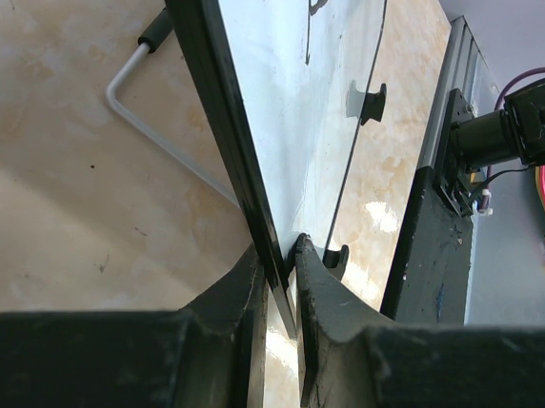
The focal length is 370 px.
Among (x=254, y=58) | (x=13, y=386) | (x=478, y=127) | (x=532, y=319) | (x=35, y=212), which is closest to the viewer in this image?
(x=13, y=386)

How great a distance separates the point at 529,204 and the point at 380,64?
490 millimetres

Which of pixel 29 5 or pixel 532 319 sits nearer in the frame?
pixel 29 5

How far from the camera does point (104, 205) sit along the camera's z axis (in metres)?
0.168

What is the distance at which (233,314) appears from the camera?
0.080 metres

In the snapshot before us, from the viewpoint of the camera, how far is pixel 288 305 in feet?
0.442

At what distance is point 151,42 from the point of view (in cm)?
19.3

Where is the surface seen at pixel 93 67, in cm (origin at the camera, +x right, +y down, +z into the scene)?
(-8.5, -6.5, 17.6)

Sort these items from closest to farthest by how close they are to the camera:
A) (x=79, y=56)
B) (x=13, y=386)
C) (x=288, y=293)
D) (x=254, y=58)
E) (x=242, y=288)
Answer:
(x=13, y=386), (x=254, y=58), (x=242, y=288), (x=288, y=293), (x=79, y=56)

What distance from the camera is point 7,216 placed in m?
0.142

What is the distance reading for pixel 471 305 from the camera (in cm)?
41.3

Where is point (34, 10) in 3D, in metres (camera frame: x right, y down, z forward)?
(-0.105, -0.085, 0.163)

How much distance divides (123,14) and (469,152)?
407mm

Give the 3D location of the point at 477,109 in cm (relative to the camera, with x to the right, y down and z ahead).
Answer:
(32.4, -14.9, 57.7)

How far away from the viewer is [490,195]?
53.5 centimetres

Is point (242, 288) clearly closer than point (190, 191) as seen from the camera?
Yes

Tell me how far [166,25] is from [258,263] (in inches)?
6.09

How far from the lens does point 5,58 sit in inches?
5.98

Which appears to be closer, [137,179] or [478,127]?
[137,179]

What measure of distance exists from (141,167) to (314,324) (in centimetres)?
13.8

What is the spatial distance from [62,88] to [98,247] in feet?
0.238

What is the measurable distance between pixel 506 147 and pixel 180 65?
379mm

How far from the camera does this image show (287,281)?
123 mm
